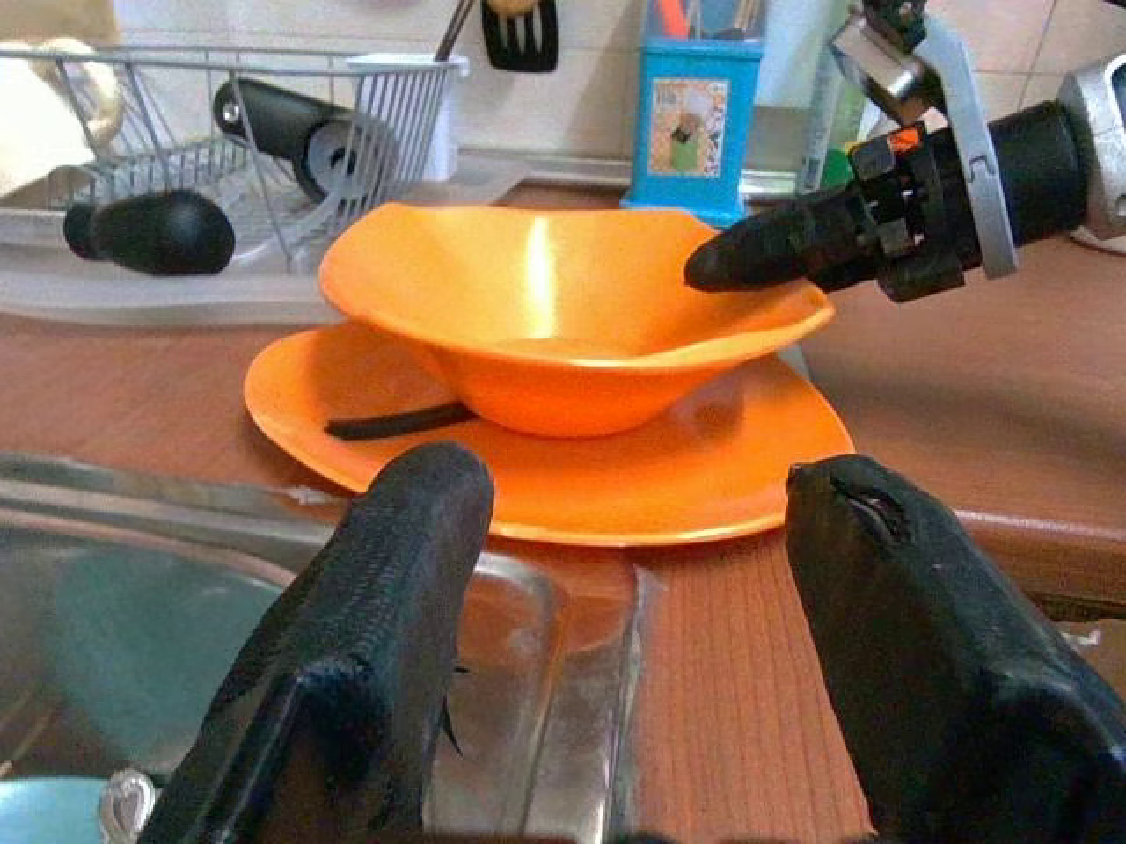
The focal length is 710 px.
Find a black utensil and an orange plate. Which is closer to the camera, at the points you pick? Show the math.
Black utensil: pixel (521, 43), depth ≈ 71.2 cm
Orange plate: pixel (694, 475), depth ≈ 25.9 cm
Comparison: 25.9 < 71.2
Answer: orange plate
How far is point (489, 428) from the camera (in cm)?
27.7
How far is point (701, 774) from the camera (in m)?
0.164
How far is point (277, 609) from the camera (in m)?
0.067
